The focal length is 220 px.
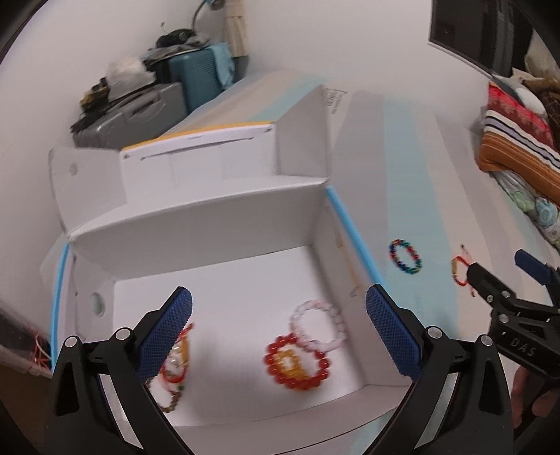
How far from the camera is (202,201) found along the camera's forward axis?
0.697ft

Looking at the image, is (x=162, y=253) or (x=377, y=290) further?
(x=162, y=253)

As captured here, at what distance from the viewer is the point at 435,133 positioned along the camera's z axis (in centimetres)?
69.5

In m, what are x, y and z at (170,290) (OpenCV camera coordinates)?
(-0.154, 0.089, 0.269)

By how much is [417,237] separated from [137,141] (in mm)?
845

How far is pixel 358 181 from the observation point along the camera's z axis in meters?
0.45

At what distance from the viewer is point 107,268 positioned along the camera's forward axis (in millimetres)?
237

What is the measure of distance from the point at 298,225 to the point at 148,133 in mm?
691

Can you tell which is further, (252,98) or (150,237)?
(252,98)

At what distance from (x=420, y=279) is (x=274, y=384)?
0.27 metres

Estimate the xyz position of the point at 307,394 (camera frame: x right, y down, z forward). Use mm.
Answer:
(33, 193, 195)

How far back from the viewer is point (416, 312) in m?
0.26

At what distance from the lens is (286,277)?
0.29 metres

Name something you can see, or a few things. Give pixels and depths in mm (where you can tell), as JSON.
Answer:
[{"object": "multicoloured bracelet", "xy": [405, 257]}, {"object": "red-cord pearl bracelet", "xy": [178, 355]}, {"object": "open white cardboard box", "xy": [209, 217], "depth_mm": 231}, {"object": "pink bead bracelet", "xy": [317, 325]}, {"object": "red bead bracelet", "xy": [296, 363]}, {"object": "brown bead bracelet", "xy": [172, 405]}]

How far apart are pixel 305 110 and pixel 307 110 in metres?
0.01

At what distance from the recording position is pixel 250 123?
1.365ft

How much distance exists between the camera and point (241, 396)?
0.628 ft

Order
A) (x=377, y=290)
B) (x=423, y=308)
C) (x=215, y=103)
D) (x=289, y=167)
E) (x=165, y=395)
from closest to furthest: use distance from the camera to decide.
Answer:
(x=377, y=290) → (x=165, y=395) → (x=423, y=308) → (x=289, y=167) → (x=215, y=103)
